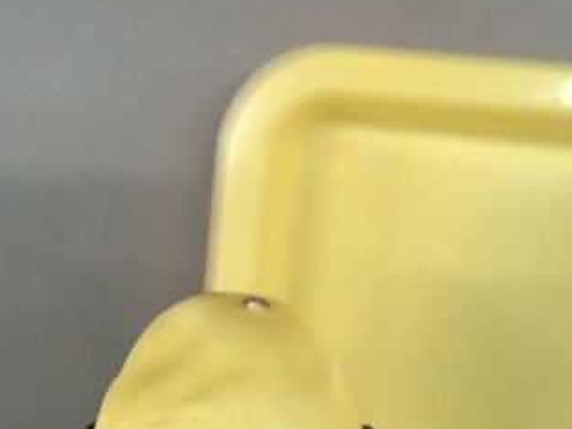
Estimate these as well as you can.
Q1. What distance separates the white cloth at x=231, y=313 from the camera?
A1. Can't see any white cloth

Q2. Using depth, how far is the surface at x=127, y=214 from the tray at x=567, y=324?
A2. About 6.7 inches

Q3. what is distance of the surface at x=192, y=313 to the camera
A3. About 5.4 inches

